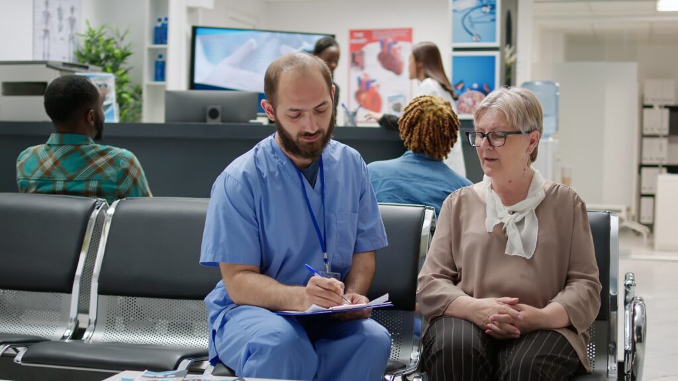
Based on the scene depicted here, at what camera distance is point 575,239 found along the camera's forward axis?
193 cm

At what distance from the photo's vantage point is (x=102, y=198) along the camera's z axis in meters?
2.60

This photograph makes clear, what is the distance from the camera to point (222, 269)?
181cm

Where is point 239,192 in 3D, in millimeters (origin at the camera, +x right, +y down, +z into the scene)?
(-247, 6, 1821)

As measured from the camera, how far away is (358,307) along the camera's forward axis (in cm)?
164

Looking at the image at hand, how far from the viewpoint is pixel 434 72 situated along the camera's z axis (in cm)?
440

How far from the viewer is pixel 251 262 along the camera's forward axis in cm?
179

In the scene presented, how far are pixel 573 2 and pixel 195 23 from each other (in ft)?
15.3

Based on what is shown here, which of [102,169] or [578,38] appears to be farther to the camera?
[578,38]

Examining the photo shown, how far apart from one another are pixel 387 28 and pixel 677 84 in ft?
15.6

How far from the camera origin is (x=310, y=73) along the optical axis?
1.81 m

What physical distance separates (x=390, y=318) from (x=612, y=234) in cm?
68

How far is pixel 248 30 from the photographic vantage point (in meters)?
7.77

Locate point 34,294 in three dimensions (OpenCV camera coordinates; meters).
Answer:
(-1.02, 0.35, 2.46)

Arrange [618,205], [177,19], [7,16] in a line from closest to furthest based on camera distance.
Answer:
[7,16]
[177,19]
[618,205]

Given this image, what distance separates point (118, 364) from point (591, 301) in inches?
50.1

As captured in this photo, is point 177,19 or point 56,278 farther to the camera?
point 177,19

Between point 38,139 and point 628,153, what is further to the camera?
point 628,153

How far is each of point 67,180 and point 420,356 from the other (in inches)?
60.2

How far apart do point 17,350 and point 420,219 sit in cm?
125

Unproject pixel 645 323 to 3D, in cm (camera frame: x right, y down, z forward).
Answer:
(78, 34, 187)

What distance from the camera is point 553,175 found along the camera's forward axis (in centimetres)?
731

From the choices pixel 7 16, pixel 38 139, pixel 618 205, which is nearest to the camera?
pixel 38 139
